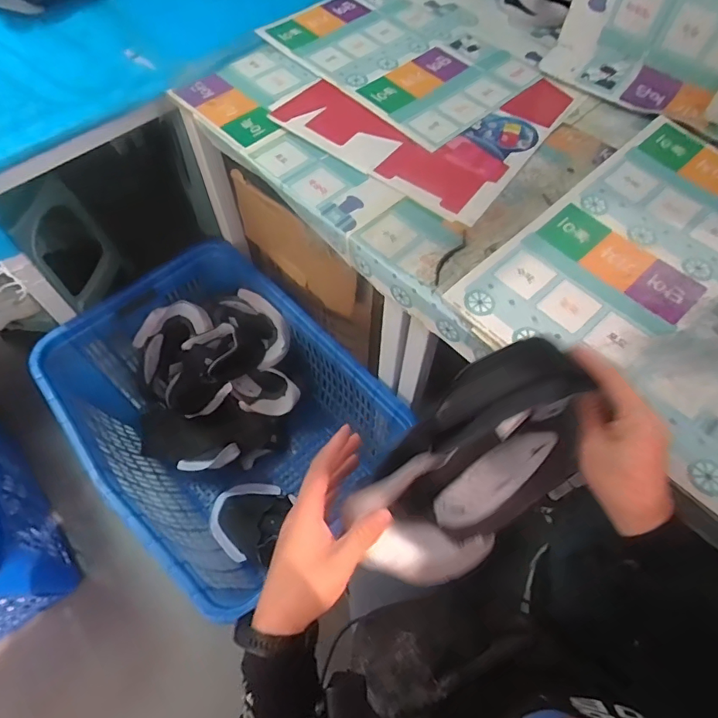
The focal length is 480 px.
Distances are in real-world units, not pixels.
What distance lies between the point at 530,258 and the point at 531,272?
0.077ft

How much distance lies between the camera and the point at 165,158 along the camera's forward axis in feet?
6.673

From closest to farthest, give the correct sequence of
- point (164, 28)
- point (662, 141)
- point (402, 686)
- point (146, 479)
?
1. point (402, 686)
2. point (662, 141)
3. point (164, 28)
4. point (146, 479)

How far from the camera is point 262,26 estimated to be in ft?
3.071

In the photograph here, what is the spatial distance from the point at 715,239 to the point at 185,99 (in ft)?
2.961

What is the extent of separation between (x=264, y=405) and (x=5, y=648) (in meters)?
0.790

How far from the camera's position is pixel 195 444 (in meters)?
1.245

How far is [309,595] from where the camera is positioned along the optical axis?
0.379 m

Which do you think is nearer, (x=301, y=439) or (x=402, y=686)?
(x=402, y=686)

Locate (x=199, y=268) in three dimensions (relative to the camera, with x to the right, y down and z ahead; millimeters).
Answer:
(-394, -224, 1192)

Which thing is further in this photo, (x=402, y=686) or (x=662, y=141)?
(x=662, y=141)

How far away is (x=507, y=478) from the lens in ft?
1.702

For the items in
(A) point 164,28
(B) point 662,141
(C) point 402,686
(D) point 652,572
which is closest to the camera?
(C) point 402,686

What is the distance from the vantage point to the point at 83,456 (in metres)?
0.920

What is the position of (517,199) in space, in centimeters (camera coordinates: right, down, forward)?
(24.5, -24.6, 74.3)

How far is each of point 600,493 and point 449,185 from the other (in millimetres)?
509

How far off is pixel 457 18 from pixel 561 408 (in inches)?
35.77

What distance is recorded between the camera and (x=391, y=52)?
927 millimetres

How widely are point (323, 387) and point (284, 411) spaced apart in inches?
4.85

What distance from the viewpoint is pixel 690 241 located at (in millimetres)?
732

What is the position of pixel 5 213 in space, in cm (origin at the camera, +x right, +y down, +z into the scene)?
(-83.8, -34.6, 114.6)

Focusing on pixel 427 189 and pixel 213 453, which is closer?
pixel 427 189

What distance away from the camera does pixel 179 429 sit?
4.006ft
